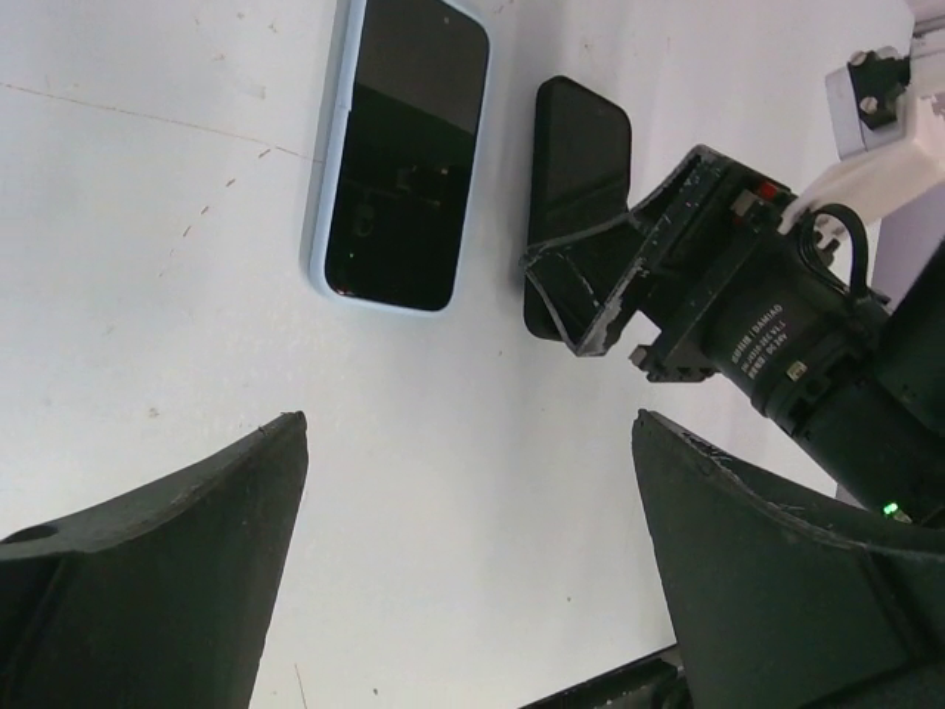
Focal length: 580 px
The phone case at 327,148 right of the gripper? no
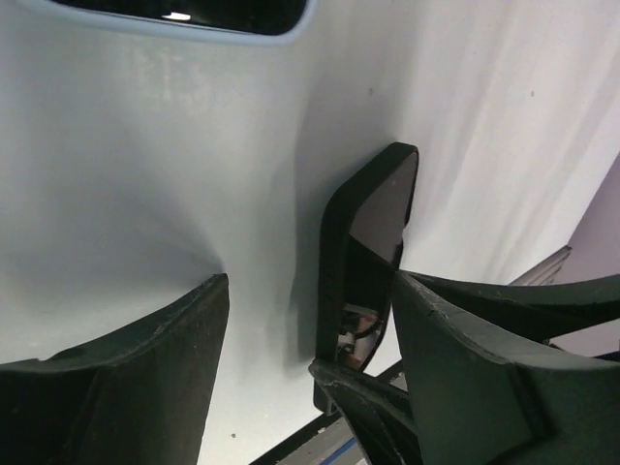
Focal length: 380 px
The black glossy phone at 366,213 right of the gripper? yes
